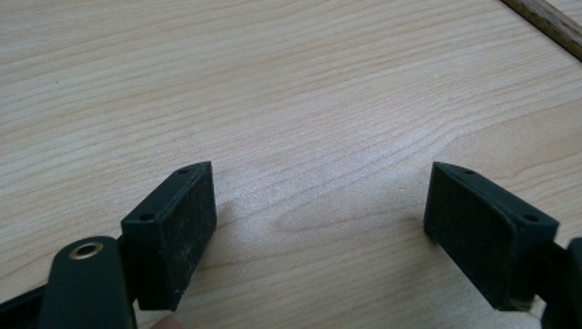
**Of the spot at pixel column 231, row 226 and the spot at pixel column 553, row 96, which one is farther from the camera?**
It would be the spot at pixel column 553, row 96.

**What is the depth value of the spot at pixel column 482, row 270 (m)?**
0.07 meters.

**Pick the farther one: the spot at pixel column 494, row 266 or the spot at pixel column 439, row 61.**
Probably the spot at pixel column 439, row 61.

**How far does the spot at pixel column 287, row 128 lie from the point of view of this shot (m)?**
The camera is 0.13 meters from the spot at pixel column 287, row 128.

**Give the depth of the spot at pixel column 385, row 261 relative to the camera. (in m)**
Its depth is about 0.10 meters.

